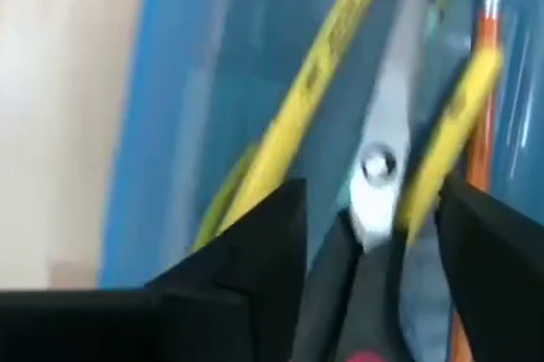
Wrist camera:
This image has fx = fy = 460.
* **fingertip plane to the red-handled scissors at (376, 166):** 15 millimeters
